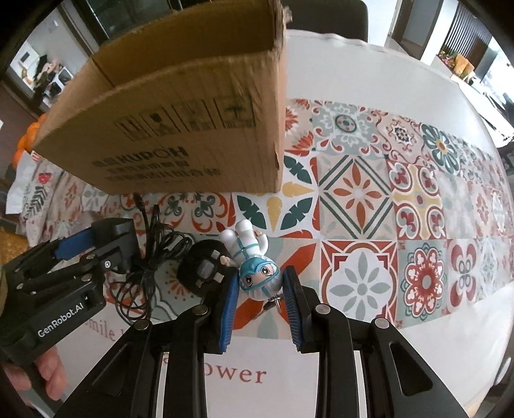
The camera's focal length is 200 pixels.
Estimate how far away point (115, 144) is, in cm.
10.5
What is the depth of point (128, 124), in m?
0.087
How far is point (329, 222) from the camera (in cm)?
18.8
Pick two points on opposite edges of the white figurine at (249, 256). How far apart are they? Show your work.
True span ~ 5.0 cm
Edges: (228, 229), (277, 292)
Span in the image = sqrt((277 - 228)**2 + (292 - 229)**2) = 80 px
